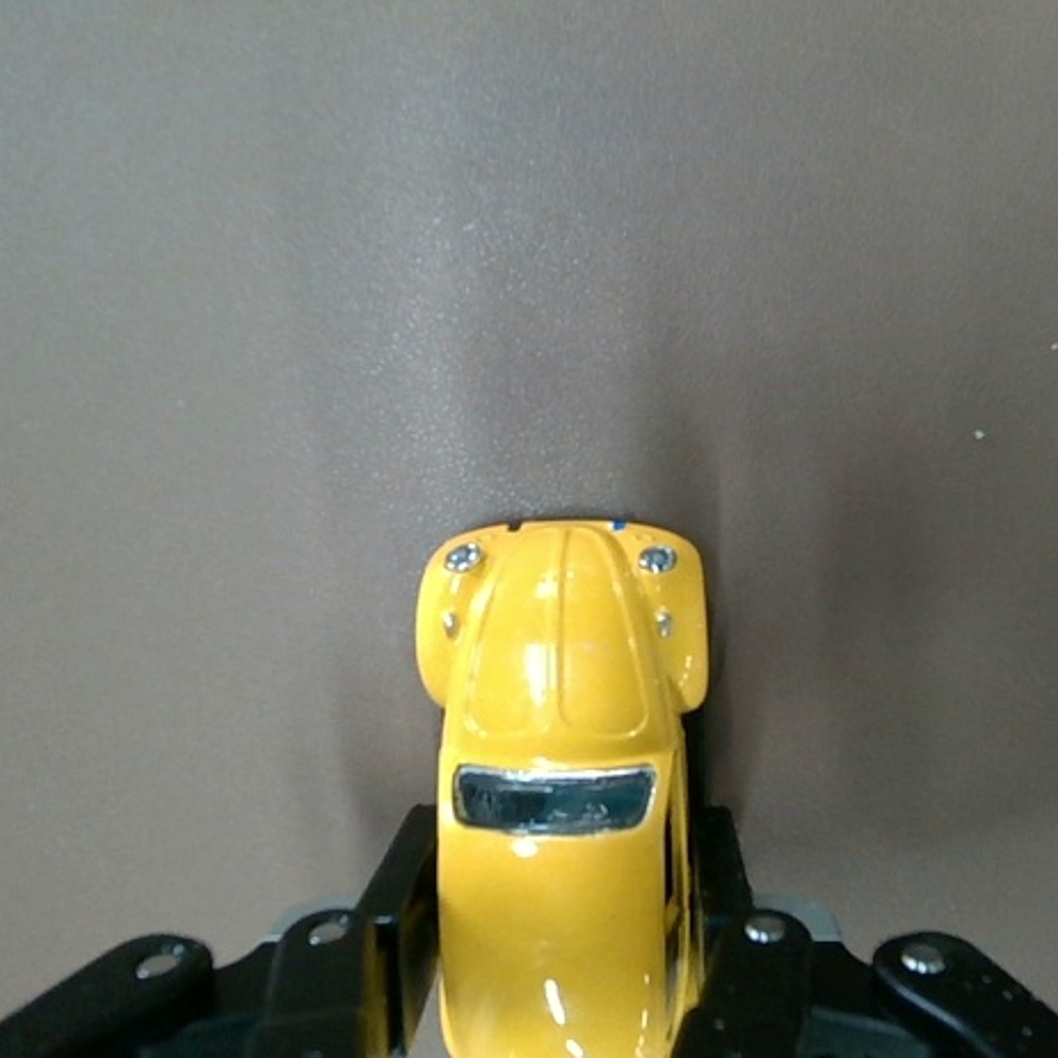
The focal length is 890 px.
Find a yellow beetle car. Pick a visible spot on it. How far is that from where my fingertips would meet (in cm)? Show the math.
Where the fingertips would meet: at (568, 854), depth ≈ 16.4 cm
Yellow beetle car: at (563, 629), depth ≈ 13.1 cm
Ahead = object depth − fingertip depth = 13.1 − 16.4 = -3.3 cm
Right of the fingertips ≈ 0.1 cm
Down from the fingertips ≈ -4.6 cm
Distance = √(ahead² + right² + down²) = √((-3.3)² + 0.1² + (-4.6)²) = 5.7 cm
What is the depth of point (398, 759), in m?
0.163
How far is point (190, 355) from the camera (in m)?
0.156
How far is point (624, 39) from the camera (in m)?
0.145
